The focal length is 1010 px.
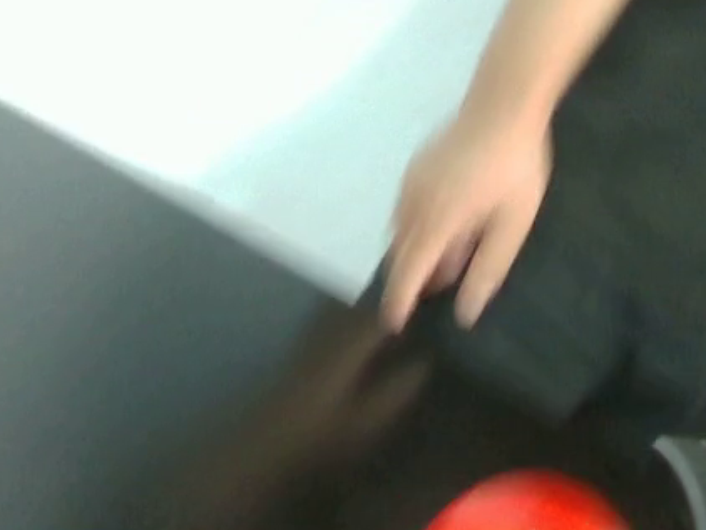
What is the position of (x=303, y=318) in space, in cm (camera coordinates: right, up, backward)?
(-2.5, -2.8, -51.7)

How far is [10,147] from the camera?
1.770ft

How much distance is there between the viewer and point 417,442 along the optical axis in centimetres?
46.6

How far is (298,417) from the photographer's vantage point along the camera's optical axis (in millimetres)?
441

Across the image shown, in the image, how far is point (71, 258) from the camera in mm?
473

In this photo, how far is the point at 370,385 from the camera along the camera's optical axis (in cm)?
48.9

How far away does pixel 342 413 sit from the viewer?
45.9 cm

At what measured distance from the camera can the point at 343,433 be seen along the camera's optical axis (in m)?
0.446

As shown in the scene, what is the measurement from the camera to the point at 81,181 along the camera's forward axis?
53.9 centimetres

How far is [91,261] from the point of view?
477mm

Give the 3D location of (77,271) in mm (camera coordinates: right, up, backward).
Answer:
(-127, -3, -465)

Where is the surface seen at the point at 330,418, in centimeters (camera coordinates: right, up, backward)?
(-1.0, -6.9, -45.1)
